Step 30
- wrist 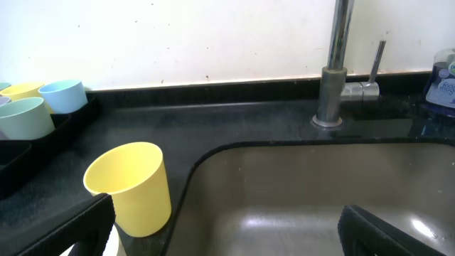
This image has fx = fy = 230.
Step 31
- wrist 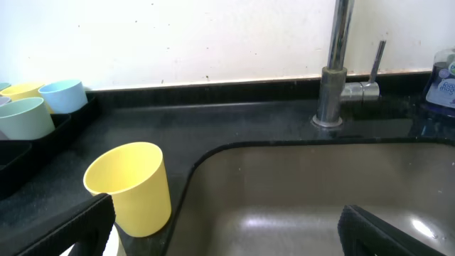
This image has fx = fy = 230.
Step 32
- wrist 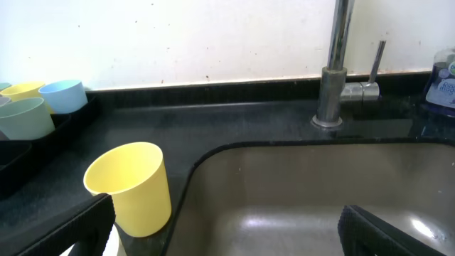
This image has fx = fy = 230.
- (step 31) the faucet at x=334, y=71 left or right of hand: right
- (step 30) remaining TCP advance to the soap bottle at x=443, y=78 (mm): 301
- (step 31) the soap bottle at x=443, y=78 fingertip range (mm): 442
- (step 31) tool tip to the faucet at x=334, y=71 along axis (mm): 284
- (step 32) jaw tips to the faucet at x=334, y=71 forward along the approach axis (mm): 285
